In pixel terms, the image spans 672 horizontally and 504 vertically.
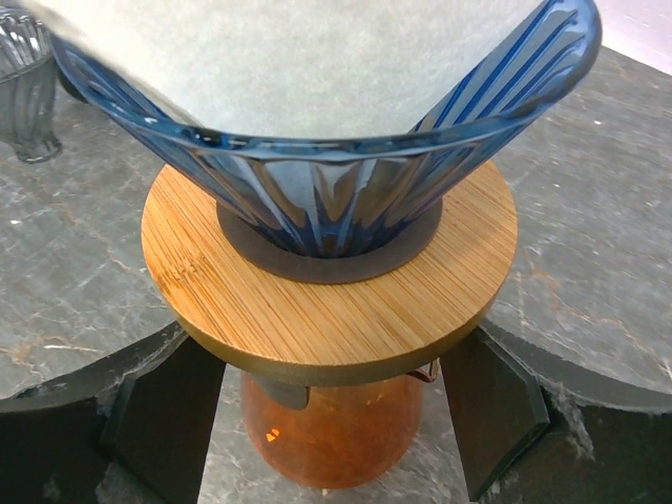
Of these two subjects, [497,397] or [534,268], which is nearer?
[497,397]

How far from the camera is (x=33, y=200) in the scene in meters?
0.320

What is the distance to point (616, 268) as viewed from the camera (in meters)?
0.286

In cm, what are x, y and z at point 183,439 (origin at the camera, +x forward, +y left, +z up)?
(10.1, 3.4, -4.2)

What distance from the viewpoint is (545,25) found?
0.082m

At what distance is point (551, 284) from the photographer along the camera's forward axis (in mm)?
279

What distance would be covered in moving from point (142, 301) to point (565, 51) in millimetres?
254

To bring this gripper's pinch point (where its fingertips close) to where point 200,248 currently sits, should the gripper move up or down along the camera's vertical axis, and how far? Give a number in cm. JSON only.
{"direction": "up", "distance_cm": 1.8}

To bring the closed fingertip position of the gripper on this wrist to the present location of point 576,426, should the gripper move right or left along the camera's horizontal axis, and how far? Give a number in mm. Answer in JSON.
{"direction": "right", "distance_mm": 34}

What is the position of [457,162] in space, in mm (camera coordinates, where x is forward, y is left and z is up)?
(68, -18, 13)

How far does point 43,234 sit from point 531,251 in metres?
0.322

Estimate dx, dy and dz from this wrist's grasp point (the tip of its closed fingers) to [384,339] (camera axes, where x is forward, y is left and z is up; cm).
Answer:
(-5.4, -1.2, -0.1)

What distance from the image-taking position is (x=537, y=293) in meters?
0.275

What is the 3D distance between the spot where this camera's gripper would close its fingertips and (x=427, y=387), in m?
0.115

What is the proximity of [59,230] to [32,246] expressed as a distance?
0.061 feet

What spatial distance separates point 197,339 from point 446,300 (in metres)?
0.056

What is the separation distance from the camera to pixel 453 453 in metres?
0.218

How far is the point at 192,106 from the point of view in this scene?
0.222 feet

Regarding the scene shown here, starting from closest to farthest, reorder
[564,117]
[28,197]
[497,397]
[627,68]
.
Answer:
1. [497,397]
2. [28,197]
3. [564,117]
4. [627,68]

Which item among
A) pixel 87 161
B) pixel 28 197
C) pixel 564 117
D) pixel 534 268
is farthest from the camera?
pixel 564 117

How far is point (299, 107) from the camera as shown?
0.072m

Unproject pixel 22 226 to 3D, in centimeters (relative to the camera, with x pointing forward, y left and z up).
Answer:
(30.5, 21.2, 1.7)

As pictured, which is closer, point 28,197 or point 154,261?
point 154,261

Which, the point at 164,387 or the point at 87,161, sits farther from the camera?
the point at 87,161

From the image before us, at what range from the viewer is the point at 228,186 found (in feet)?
0.236

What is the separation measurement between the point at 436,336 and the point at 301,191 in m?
0.046

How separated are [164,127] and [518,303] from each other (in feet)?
0.829
